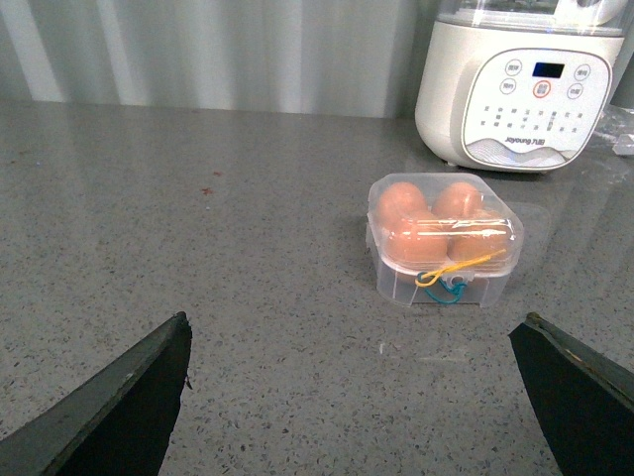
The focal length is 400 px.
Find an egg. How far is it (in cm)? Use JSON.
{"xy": [401, 198], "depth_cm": 29.9}
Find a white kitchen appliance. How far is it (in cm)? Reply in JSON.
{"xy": [516, 83], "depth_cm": 42.3}
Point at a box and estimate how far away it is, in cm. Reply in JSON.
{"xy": [443, 240], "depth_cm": 26.4}
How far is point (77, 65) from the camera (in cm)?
68.6
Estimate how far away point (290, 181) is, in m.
0.462
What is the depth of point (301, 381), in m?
0.221
